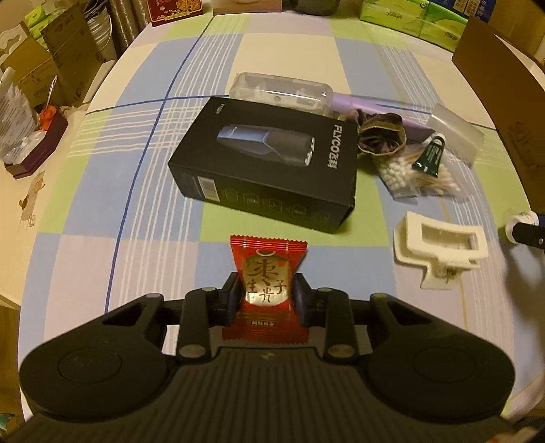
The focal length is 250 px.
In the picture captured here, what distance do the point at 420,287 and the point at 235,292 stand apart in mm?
146

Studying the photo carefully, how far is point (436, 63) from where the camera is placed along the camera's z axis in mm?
321

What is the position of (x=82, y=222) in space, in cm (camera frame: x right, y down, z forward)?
(-17.5, 0.5, 19.5)

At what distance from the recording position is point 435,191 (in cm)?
20.8

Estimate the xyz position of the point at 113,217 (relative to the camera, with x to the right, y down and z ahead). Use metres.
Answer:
(-0.137, 0.000, 0.197)

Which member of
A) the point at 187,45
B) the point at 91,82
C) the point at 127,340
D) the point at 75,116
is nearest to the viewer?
the point at 127,340

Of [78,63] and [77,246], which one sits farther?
[78,63]

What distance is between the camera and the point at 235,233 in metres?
0.191

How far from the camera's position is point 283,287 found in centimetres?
13.9

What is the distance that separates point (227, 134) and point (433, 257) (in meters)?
0.175

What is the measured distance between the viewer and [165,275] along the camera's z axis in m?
0.176

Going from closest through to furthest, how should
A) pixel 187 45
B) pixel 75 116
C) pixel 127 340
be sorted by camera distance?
pixel 127 340 < pixel 187 45 < pixel 75 116

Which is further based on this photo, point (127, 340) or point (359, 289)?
point (359, 289)

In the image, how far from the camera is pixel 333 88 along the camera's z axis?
26.8cm

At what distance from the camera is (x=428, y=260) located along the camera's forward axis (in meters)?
0.160

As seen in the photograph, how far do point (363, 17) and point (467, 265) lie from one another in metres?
0.489

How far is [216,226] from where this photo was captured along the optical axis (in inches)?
7.63

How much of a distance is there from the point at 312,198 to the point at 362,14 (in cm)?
47.0

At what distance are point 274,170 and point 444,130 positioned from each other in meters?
0.218

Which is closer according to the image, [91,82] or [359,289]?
[359,289]

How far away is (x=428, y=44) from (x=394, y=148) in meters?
0.410

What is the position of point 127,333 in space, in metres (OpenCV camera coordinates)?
(-0.042, 0.035, 0.062)

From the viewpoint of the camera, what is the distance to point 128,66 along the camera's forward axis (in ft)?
0.993
